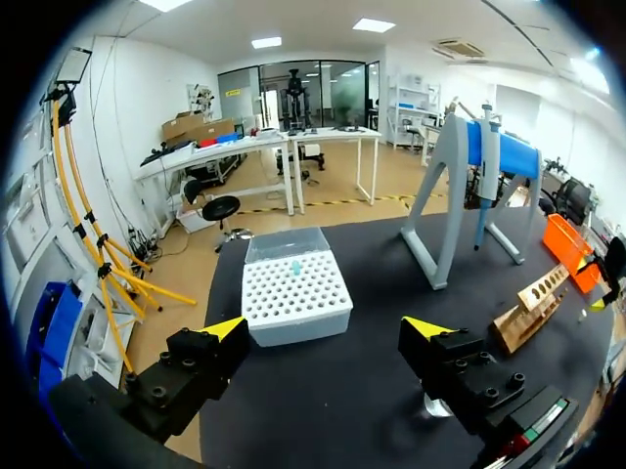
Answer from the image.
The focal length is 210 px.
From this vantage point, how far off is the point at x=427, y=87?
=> Around 324.2 centimeters.
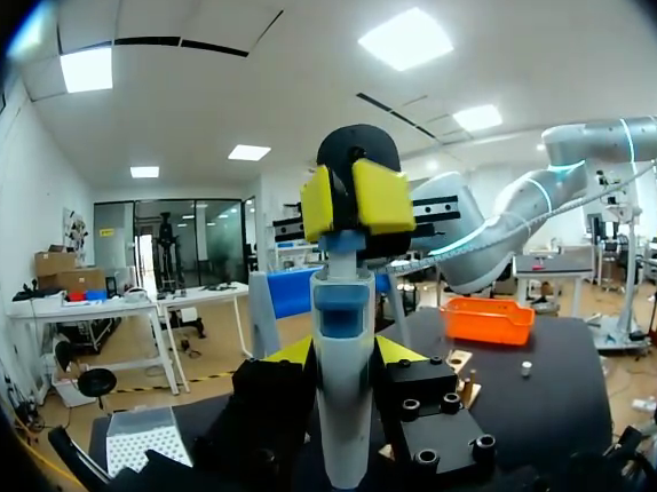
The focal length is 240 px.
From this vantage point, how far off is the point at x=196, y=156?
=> Around 347.6 centimeters.
